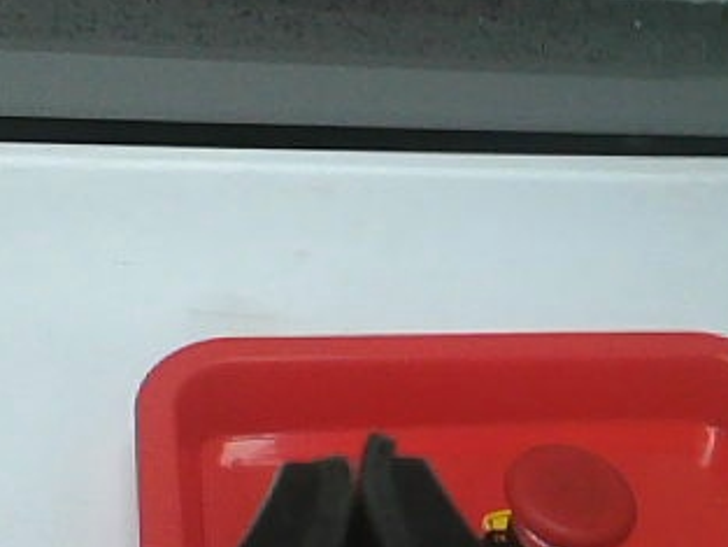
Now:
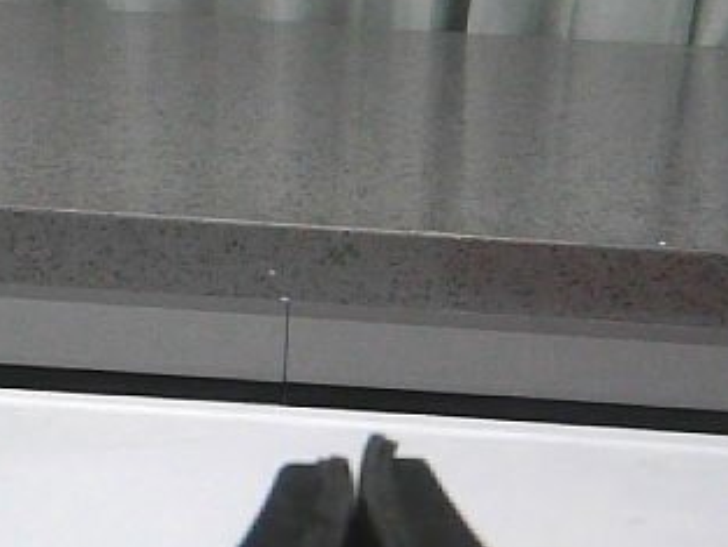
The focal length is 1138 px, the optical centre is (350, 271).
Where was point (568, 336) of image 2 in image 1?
[242, 64]
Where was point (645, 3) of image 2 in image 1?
out of view
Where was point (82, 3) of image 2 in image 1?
out of view
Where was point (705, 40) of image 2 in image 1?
out of view
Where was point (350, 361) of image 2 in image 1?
[16, 93]
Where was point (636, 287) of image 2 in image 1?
[306, 17]
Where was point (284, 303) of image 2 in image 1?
out of view
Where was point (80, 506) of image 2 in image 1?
out of view
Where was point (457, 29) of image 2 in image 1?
out of view
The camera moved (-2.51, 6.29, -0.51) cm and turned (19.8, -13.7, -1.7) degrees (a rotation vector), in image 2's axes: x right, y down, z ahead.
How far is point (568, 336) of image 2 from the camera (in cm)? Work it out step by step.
Match in image 1: (242, 64)
Lens distortion: small
Corrected for the turn = (242, 64) rotated by (-19.8, 13.7, 1.7) degrees = (519, 464)
Disparity in y = 464 - 336 = 128 px
Pixels from centre = 464 - 271 = 193 px
Depth = (focal length × move down - pixels from centre × move ahead) / disparity = (1138 × 6.29 - 193 × (-0.51)) / 128 = (7158.02 - (-98.43)) / 128 = 7256.45 / 128 = 56.7 cm
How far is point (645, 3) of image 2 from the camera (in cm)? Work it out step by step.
Match in image 1: out of view, so can't triangulate
Depth by eye ≈ 111.6 cm
